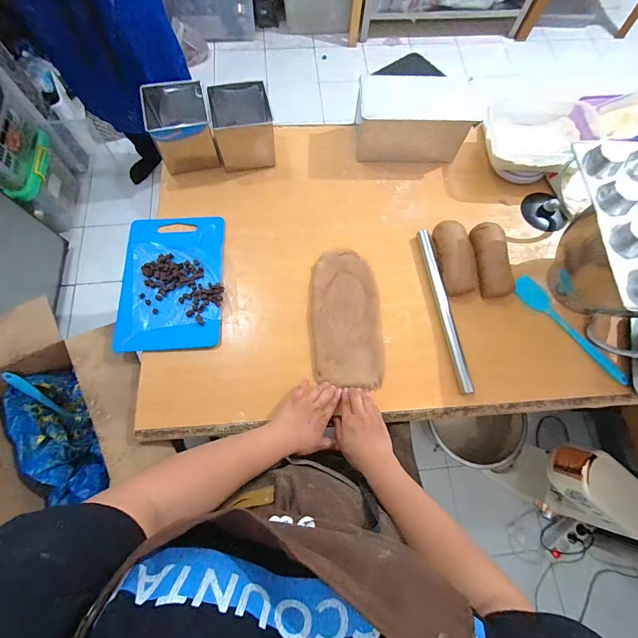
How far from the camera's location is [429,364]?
2.069 ft

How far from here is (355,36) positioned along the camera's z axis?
188.2cm

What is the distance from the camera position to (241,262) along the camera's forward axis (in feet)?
2.234

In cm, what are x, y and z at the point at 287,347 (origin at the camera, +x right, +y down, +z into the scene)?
(-6.3, 5.6, 65.6)

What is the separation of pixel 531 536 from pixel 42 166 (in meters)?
2.280

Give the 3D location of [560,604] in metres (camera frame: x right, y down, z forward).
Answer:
(0.786, 0.929, 1.068)

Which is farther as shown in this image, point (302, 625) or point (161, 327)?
point (161, 327)

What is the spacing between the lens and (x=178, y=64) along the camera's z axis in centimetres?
113.6

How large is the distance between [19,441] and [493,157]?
116.3 cm

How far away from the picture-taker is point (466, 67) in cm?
197.2

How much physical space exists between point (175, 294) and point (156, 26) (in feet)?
3.152

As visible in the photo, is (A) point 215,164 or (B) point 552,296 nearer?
(B) point 552,296

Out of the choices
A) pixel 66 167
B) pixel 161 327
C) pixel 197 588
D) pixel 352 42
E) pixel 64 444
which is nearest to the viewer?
pixel 197 588

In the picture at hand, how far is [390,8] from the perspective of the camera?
1.792 meters

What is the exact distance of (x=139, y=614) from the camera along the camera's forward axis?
177mm

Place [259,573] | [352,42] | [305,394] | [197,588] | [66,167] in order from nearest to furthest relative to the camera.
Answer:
1. [197,588]
2. [259,573]
3. [305,394]
4. [66,167]
5. [352,42]

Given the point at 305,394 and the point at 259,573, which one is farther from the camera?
the point at 305,394

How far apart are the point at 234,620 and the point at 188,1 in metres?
2.423

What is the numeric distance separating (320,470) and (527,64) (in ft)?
8.467

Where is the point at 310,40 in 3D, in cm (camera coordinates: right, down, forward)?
(-4.9, -161.1, 190.2)

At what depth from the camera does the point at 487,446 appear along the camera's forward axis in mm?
1097

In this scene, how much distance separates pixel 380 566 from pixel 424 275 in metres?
0.560

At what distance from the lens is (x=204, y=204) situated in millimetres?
740
